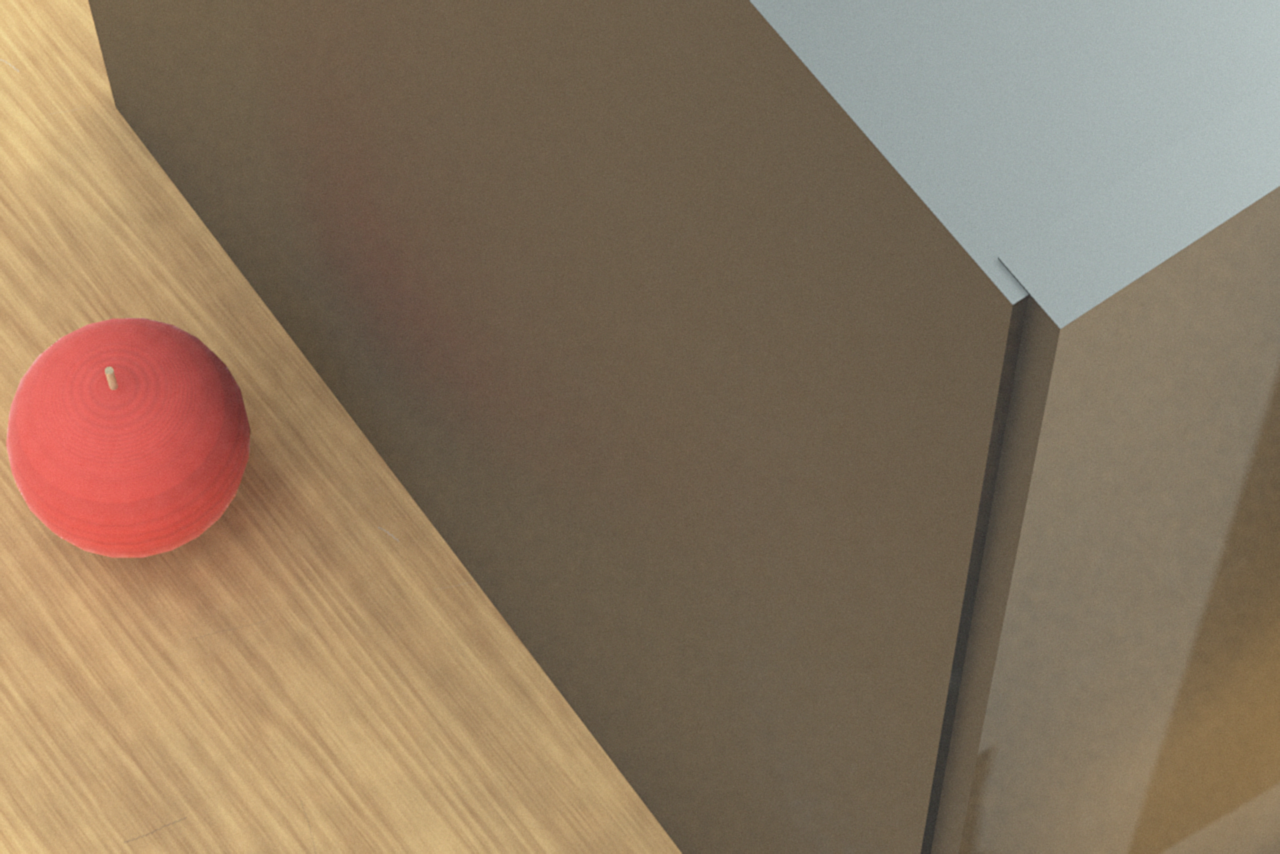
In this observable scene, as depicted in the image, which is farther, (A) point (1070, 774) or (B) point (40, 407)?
(B) point (40, 407)

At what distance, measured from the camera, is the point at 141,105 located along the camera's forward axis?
1178mm

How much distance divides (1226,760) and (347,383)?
32.2 centimetres

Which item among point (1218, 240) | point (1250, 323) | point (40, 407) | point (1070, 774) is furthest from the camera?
point (40, 407)

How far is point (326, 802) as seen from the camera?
1106mm

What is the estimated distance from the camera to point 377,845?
1.100 m

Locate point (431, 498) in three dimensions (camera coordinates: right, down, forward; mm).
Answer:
(-64, 22, 1127)

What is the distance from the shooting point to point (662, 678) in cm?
99.7

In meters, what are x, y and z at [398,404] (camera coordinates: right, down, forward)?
(-0.072, -0.007, 1.094)

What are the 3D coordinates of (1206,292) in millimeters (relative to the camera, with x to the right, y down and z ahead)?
(101, -24, 660)

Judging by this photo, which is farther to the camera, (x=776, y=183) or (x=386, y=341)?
(x=386, y=341)

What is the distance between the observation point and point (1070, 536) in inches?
28.42

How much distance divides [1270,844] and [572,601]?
21.6 centimetres

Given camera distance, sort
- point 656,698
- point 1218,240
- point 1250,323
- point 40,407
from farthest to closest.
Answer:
point 40,407
point 656,698
point 1250,323
point 1218,240

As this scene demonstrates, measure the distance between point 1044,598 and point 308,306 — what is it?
0.431 meters

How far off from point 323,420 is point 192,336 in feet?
0.201

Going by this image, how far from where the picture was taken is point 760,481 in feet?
2.680

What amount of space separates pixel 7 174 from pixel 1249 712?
480mm

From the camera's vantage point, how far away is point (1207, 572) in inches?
31.60

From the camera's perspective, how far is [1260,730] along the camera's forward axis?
0.950m

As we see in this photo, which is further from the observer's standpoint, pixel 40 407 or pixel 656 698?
pixel 40 407

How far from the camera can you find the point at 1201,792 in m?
0.963

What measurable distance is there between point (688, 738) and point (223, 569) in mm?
198
